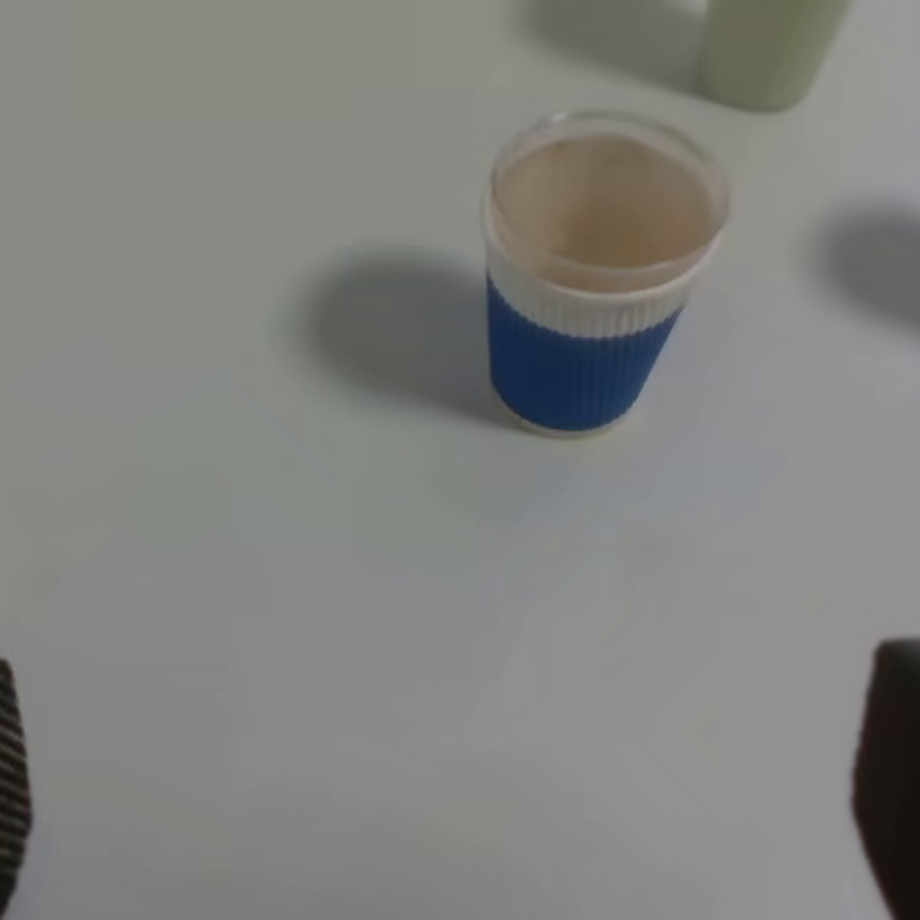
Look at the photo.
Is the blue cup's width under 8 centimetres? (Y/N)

Y

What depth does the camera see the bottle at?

Looking through the camera, the bottle is about 30.4 centimetres away.

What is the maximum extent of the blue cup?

The physical length of the blue cup comes to roughly 7.1 centimetres.

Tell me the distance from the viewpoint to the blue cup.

From the viewpoint of this photo, the blue cup is 22.8 centimetres away.

